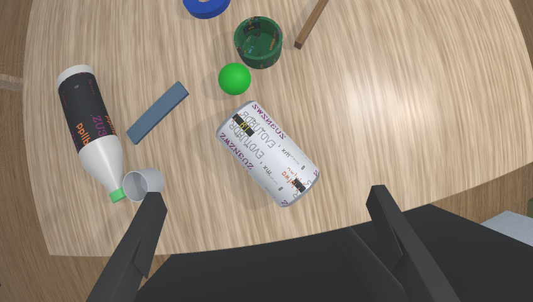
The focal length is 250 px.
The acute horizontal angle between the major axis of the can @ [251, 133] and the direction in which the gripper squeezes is 49°.
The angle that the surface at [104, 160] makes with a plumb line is 45°.
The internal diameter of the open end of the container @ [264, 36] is 2 in.
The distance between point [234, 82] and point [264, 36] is 4 in.
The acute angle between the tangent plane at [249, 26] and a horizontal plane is 89°.
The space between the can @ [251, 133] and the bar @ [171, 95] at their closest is 3 in.
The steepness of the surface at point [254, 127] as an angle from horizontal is 19°.
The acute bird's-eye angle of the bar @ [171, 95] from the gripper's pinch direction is 38°.
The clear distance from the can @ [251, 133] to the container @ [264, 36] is 2 in.
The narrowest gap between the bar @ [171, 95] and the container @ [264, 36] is 3 in.
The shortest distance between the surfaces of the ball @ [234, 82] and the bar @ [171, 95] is 2 in.
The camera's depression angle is 87°.
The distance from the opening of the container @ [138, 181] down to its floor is 2 in.
